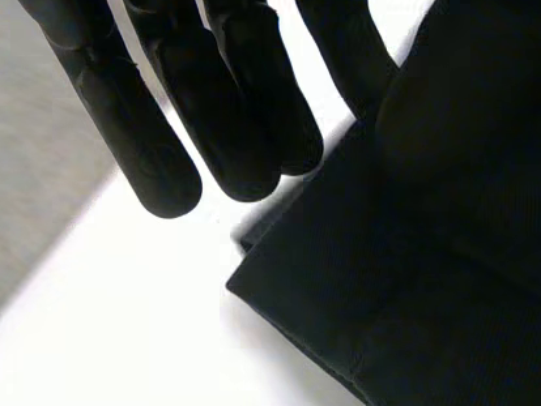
### In terms of distance from the camera, does pixel (43,328) exceed pixel (39,204)?
[1] No [2] Yes
[1] No

### How far off is pixel (71,137) from whoever took this picture?
[1] 504 millimetres [2] 759 millimetres [3] 1142 millimetres
[1] 504 millimetres

### Need the closer of pixel (173,278) and pixel (35,128) to the camera.
[1] pixel (35,128) [2] pixel (173,278)
[2] pixel (173,278)

### Find the depth of pixel (65,396).
[1] 286 millimetres [2] 114 millimetres [3] 72 millimetres [4] 180 millimetres
[1] 286 millimetres

